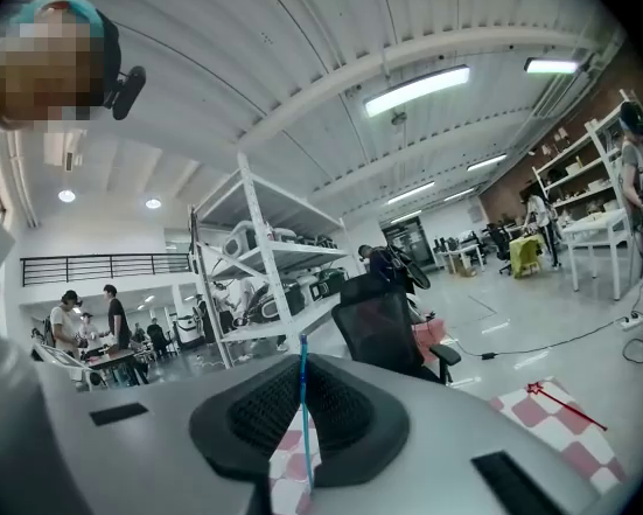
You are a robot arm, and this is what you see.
proximity winner the surface at [141, 280] vs the surface at [384, 283] ... surface at [384, 283]
camera proximity the surface at [320, 294] vs the surface at [172, 181] ... surface at [320, 294]
depth of the surface at [259, 134] (m) ... 1.53
